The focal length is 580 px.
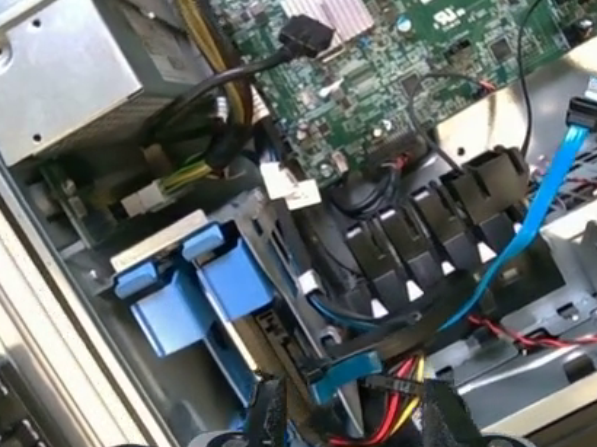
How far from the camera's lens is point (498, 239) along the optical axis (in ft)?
0.952

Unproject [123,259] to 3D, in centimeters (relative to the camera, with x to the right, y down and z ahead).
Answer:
(-7.2, 1.5, 23.8)

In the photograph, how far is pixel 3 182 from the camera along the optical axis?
22.0 cm

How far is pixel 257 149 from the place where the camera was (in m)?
0.316

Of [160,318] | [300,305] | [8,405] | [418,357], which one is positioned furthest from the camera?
[8,405]

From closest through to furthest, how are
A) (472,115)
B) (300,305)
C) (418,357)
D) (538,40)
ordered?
(418,357), (300,305), (538,40), (472,115)

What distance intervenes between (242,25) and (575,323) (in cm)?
25.2

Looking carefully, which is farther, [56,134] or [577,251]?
[577,251]

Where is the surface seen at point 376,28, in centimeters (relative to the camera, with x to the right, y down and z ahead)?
(4.8, -12.1, 34.6)

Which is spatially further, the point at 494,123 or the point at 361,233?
the point at 494,123

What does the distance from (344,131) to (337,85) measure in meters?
0.030

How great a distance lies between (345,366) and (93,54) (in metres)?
0.146

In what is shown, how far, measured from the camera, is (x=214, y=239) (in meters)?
0.229

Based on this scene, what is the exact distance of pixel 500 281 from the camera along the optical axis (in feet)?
0.954

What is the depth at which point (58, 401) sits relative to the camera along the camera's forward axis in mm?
428

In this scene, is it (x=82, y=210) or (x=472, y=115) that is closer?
(x=82, y=210)

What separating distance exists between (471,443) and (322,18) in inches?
11.29

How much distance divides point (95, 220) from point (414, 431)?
16.8 cm

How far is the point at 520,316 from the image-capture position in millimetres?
297

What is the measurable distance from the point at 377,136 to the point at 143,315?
0.615ft

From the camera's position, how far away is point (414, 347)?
20.9 cm

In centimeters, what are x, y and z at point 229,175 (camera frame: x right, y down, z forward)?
(-4.0, -2.8, 33.5)

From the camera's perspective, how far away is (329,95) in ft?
1.164
